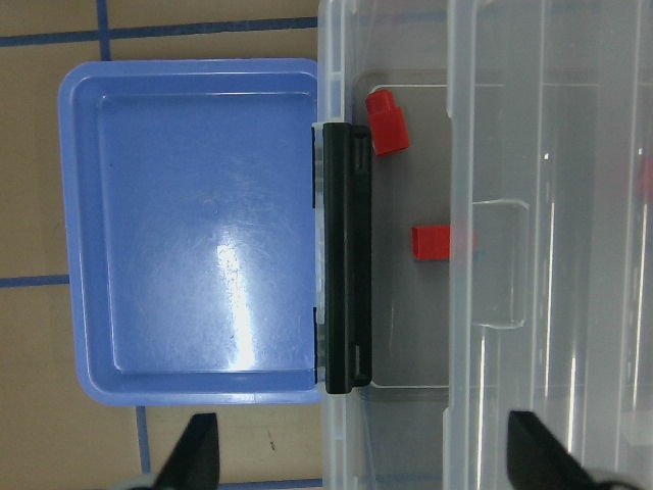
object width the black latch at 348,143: 3.2 cm
